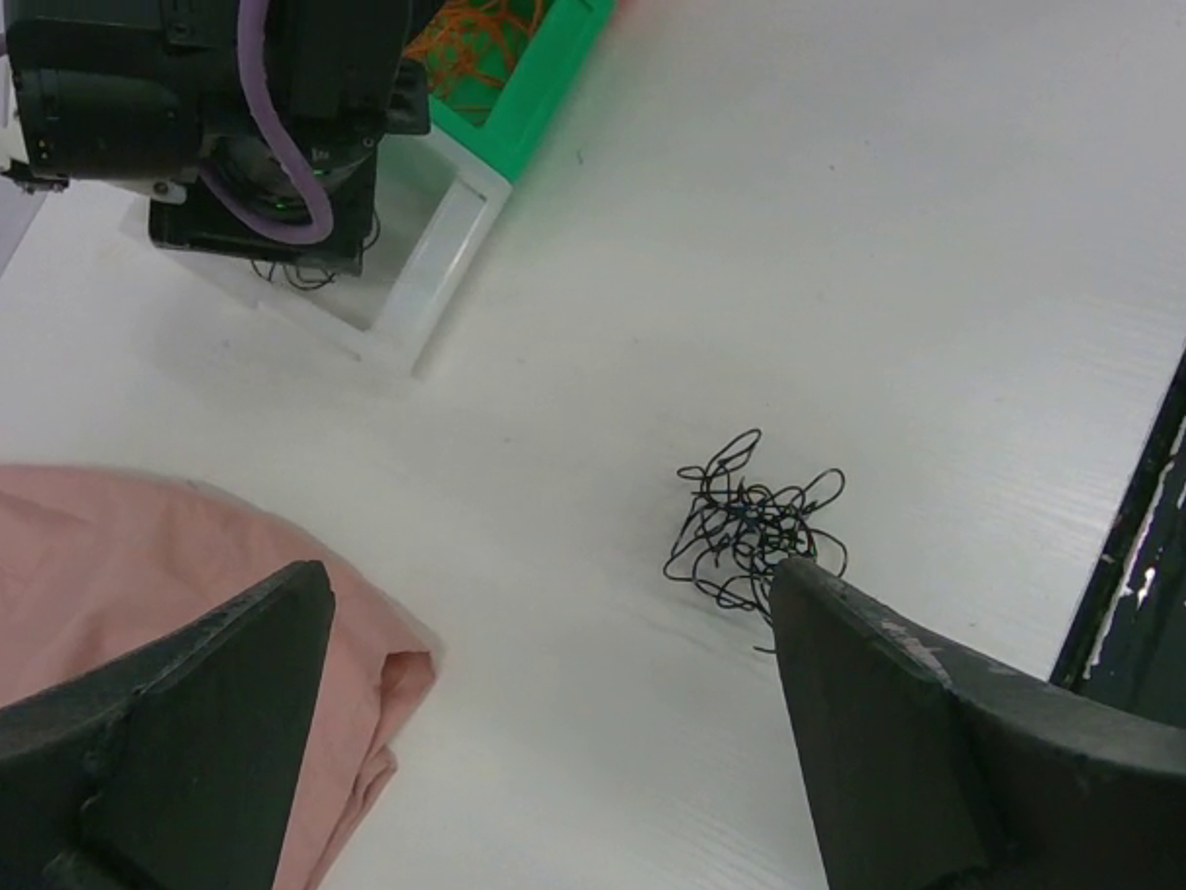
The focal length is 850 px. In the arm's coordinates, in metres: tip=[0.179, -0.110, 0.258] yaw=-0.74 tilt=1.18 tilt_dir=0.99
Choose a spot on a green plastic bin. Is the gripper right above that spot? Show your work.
Green plastic bin: at (502, 141)
Spot straight below the gripper: (750, 654)
Gap right in the image ~ -0.106 m
Gap up in the image ~ 0.265 m
Image right, in the arm's axes = (cos(yaw), sin(yaw)) = (cos(-0.74), sin(-0.74)) = (0.738, -0.674)
Image up, in the arm's axes = (-sin(yaw), cos(yaw)) = (0.674, 0.738)
Move = gap right * image right + gap up * image up = -0.106 * (0.738, -0.674) + 0.265 * (0.674, 0.738) = (0.100, 0.267) m
Target = tip + move = (0.179, -0.110) + (0.100, 0.267) = (0.279, 0.157) m
Distance to move = sqrt(0.100**2 + 0.267**2) = 0.285 m
Lined up (within 0.02 m)? 0.285 >= 0.02, so no
